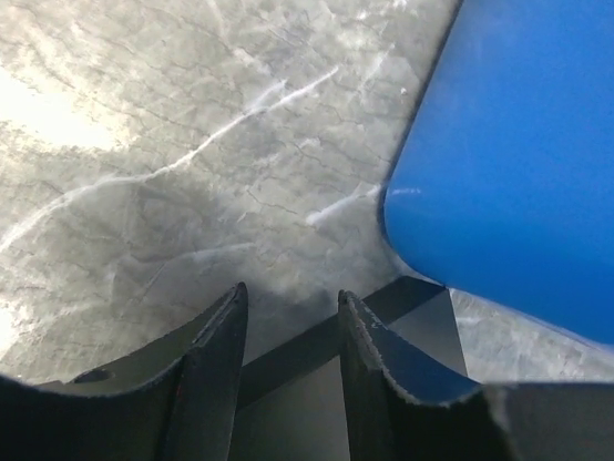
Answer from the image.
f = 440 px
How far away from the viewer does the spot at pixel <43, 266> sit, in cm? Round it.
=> Estimated at 12 cm.
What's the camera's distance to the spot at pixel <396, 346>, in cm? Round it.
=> I'd estimate 9 cm.
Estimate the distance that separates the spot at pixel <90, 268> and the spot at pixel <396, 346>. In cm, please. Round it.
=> 9 cm or so.
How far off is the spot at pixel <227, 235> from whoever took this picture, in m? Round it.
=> I'd estimate 0.15 m.
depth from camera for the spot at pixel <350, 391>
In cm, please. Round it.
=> I'd estimate 11 cm.
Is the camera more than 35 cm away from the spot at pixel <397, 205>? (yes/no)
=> no
